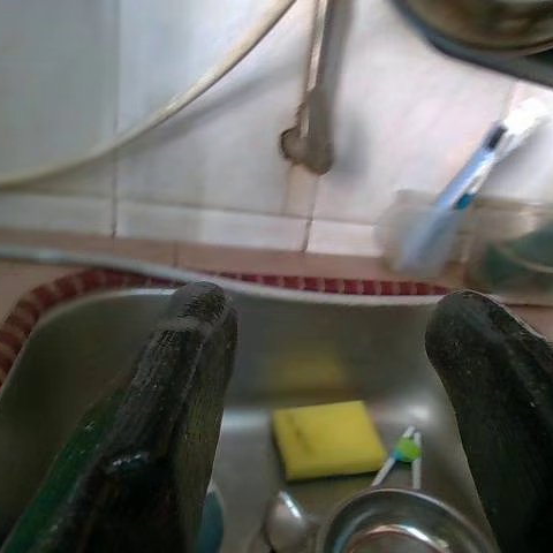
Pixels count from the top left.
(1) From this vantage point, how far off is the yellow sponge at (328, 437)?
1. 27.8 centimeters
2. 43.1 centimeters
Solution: 2.
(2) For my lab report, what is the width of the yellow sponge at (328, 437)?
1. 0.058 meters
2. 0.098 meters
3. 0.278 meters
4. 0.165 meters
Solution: 2.
